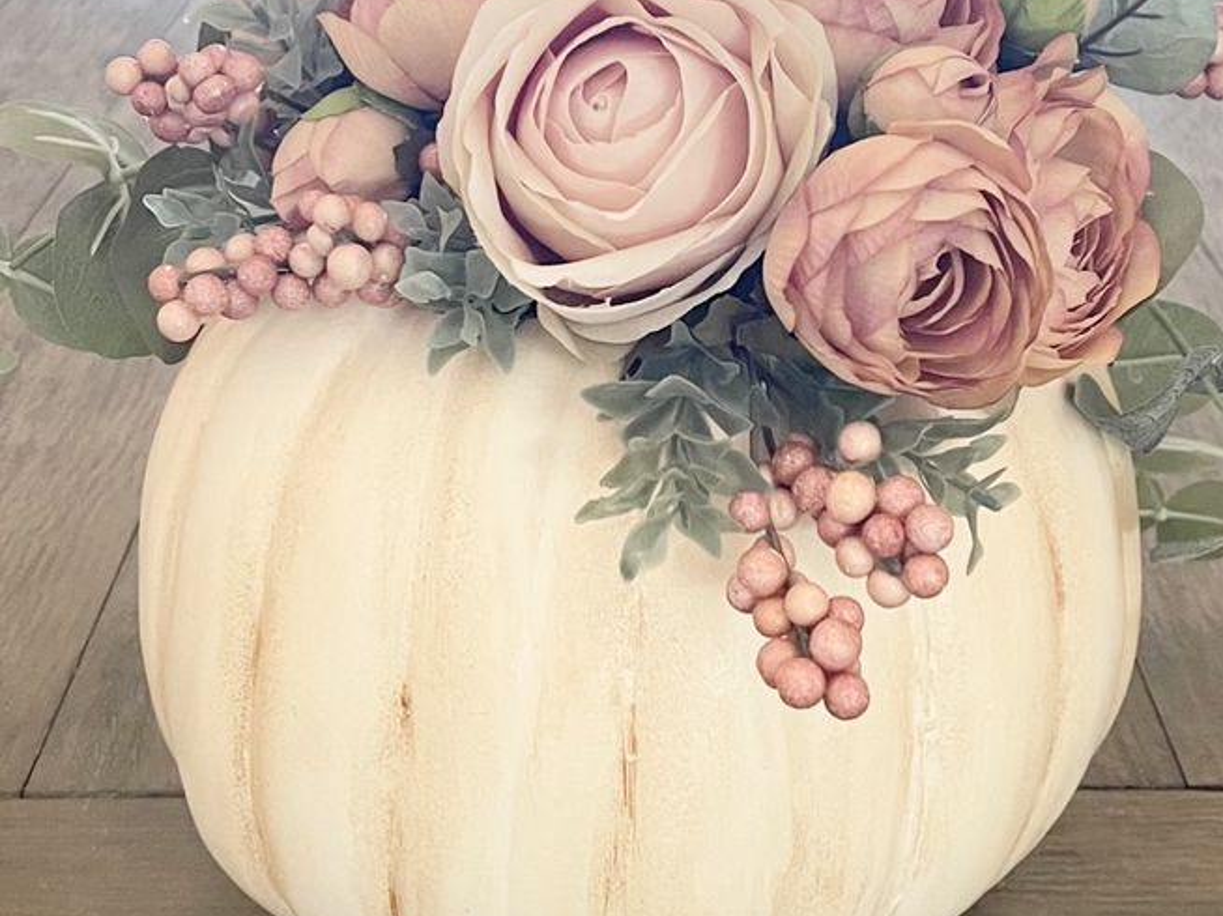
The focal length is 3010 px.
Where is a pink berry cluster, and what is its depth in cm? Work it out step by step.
Position in the image: (863, 548)
Edges: (795, 705), (870, 421)
Size in pixels = sqrt((870 - 795)^2 + (705 - 421)^2) = 294 px
Physical size ≈ 6.5 cm
Depth = focal length * physical size / size in pixels = 3010 * 6.5 / 294 = 66.5 cm
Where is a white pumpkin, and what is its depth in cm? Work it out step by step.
Position in the image: (582, 694)
Edges: (148, 597), (1076, 784)
Size in pixels = sqrt((1076 - 148)^2 + (784 - 597)^2) = 947 px
Physical size ≈ 23.3 cm
Depth = focal length * physical size / size in pixels = 3010 * 23.3 / 947 = 74.1 cm
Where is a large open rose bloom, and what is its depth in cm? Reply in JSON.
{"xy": [633, 126], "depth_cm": 67.7}
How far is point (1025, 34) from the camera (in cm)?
74.5
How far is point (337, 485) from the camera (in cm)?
73.2
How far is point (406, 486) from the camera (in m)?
0.724
